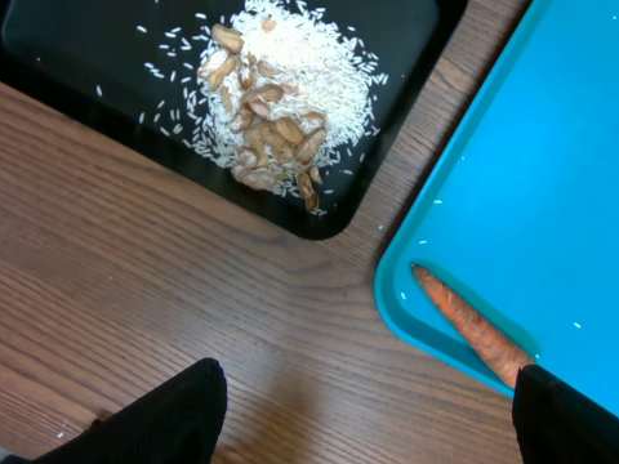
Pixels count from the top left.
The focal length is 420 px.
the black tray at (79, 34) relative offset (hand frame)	left by 0.19 metres / up by 0.07 metres / forward by 0.23 metres
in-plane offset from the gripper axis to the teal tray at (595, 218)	right by 0.16 metres / down by 0.05 metres
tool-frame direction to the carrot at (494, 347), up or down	down
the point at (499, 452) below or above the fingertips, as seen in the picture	below
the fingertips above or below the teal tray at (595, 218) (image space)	below
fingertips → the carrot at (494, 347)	0.22 metres
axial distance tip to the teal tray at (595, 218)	0.20 metres
